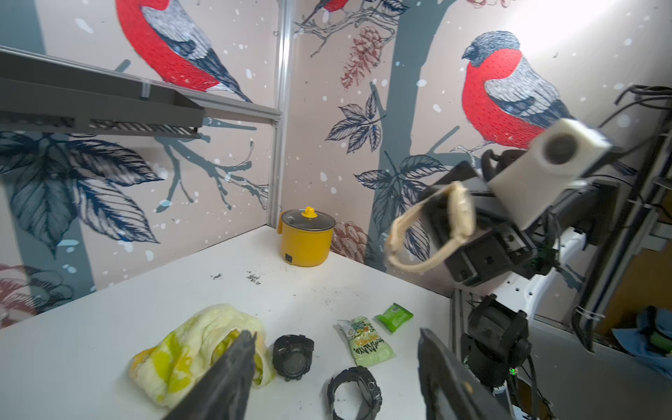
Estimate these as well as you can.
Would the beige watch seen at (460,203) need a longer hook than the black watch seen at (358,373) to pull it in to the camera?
No.
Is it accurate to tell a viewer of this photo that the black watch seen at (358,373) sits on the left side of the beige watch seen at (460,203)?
Yes.
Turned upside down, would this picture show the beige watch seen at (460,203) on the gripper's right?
No.
